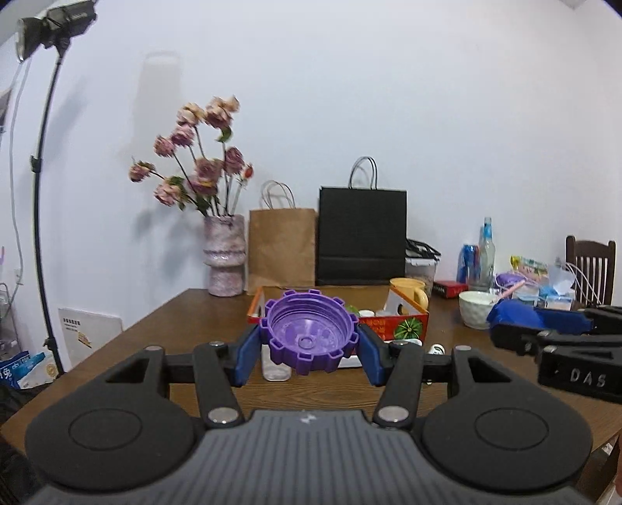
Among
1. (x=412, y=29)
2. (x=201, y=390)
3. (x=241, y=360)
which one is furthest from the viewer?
(x=412, y=29)

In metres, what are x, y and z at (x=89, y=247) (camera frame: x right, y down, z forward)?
(-0.902, -0.047, 0.941)

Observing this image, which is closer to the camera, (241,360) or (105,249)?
(241,360)

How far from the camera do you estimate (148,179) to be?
0.904 metres

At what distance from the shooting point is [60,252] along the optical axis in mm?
943

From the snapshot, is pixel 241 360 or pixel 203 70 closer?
pixel 241 360

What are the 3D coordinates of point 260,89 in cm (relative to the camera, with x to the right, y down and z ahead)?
(-16.7, -57.4, 85.7)

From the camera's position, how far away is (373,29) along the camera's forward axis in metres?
0.815

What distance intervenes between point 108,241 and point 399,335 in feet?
3.496

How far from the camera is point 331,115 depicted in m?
0.871

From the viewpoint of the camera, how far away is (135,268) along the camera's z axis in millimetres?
952

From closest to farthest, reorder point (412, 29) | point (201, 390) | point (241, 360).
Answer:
1. point (201, 390)
2. point (241, 360)
3. point (412, 29)

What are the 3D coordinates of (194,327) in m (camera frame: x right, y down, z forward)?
(-0.255, 0.152, 0.599)

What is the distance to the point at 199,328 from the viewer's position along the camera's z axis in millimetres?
593

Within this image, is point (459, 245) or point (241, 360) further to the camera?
point (459, 245)

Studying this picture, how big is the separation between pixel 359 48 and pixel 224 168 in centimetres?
66.1

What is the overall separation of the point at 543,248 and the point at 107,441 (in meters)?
1.353

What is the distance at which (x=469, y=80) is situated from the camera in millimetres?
837

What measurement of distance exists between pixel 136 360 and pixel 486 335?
0.667m

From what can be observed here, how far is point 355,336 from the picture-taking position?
0.462 feet

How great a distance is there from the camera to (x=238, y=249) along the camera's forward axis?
2.748ft

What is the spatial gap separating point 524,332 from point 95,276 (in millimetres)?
1306

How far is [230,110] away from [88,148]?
0.795 metres
